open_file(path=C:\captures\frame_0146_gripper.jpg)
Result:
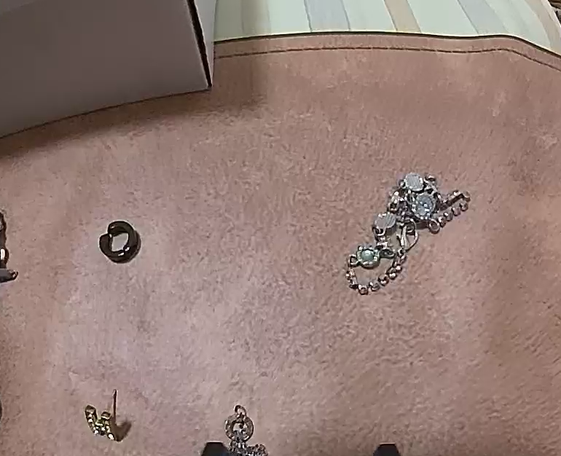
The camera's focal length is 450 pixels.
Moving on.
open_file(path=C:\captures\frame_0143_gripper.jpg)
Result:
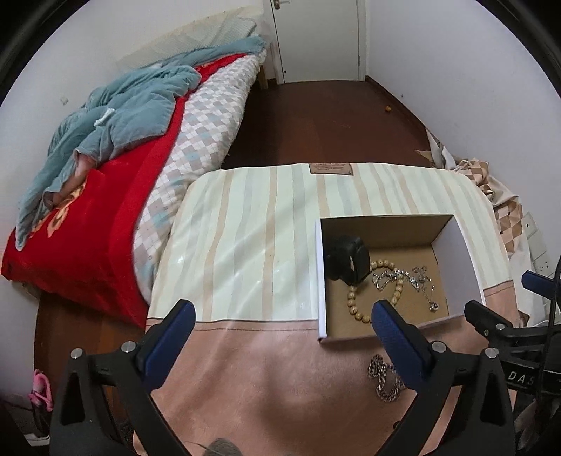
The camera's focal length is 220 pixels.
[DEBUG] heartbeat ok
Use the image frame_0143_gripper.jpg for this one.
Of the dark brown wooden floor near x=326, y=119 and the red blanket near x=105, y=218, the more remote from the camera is the dark brown wooden floor.
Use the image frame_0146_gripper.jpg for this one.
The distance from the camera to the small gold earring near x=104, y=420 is 12.2cm.
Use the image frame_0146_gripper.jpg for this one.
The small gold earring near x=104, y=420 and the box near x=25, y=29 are 13.3cm apart.
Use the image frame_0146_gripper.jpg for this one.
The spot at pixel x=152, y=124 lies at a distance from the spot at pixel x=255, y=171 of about 4.7cm.
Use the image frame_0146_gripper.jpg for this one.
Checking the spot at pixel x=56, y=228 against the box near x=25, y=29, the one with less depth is the box near x=25, y=29.
